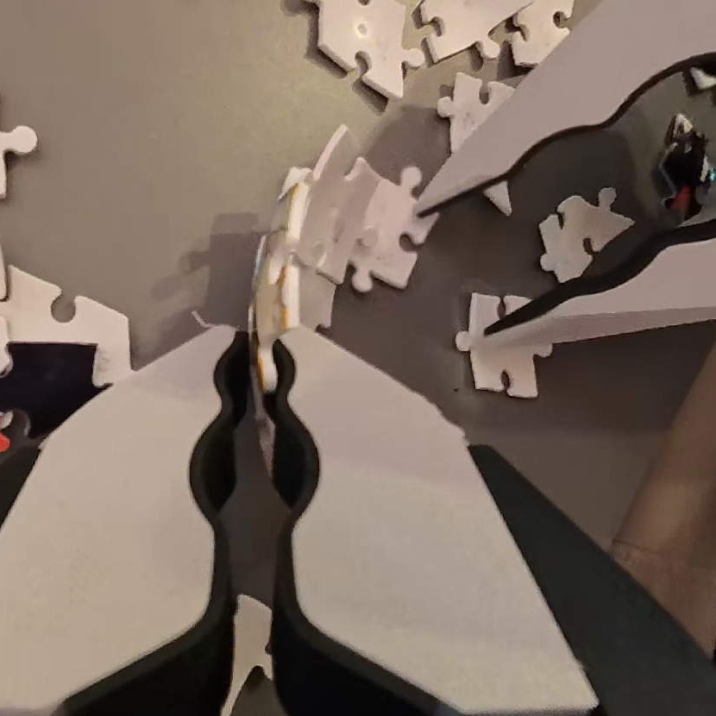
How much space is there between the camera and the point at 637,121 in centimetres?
26.9

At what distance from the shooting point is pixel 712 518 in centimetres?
29.6

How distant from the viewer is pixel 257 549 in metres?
0.166

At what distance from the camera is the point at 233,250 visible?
169 mm

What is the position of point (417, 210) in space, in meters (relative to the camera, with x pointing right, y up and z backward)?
(0.014, 0.040, -0.194)

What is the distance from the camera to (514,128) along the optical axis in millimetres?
175

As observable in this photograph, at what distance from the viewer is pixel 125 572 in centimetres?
7.2

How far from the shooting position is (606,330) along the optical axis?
0.190 meters

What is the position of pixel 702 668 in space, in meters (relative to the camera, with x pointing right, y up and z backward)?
(0.032, -0.030, -0.071)

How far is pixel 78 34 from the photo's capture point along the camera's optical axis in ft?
0.490

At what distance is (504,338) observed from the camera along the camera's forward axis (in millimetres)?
199
